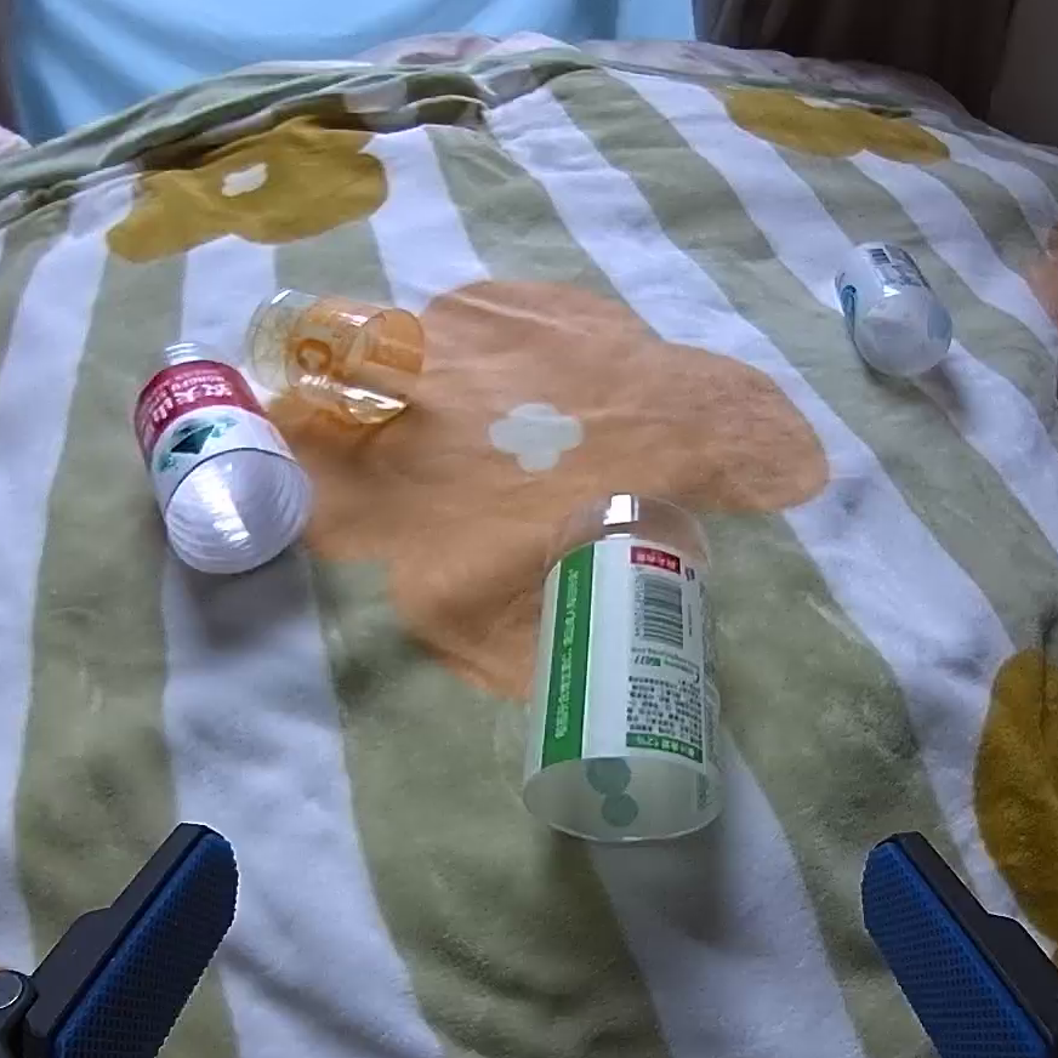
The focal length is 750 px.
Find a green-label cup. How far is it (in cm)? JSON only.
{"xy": [626, 676], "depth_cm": 21.3}
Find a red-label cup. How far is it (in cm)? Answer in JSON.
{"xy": [211, 470], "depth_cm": 25.8}
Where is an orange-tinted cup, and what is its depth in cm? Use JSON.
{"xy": [335, 360], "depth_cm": 31.8}
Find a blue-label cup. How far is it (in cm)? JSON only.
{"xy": [893, 308], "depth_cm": 36.0}
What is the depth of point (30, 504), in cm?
32.3
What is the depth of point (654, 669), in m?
0.215
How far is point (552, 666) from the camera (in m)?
0.227
